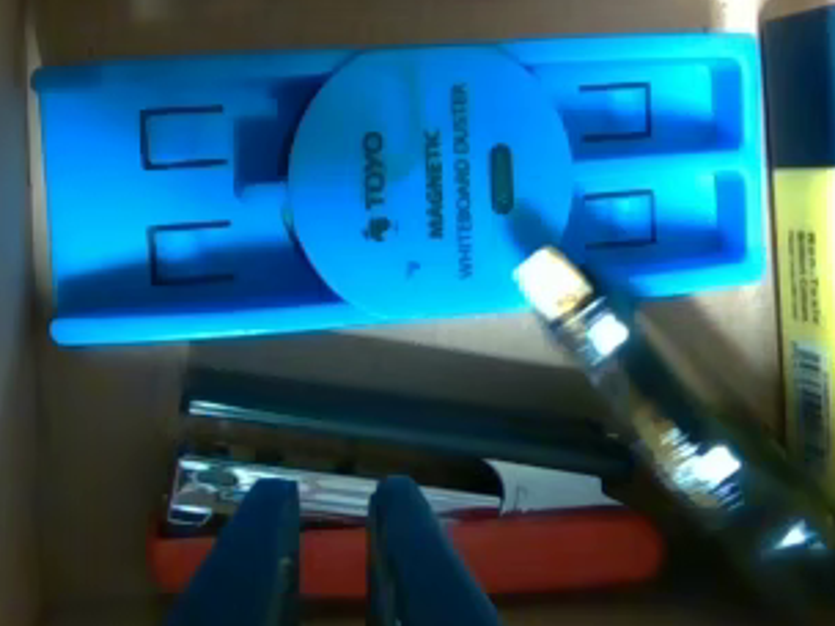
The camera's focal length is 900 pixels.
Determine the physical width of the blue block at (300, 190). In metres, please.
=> ~0.050 m
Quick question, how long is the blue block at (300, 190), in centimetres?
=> ~14.5 cm
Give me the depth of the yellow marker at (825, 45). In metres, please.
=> ~0.183 m
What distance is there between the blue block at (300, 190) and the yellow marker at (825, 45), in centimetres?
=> ~11.4 cm
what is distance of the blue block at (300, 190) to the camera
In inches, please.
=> ~6.4 in
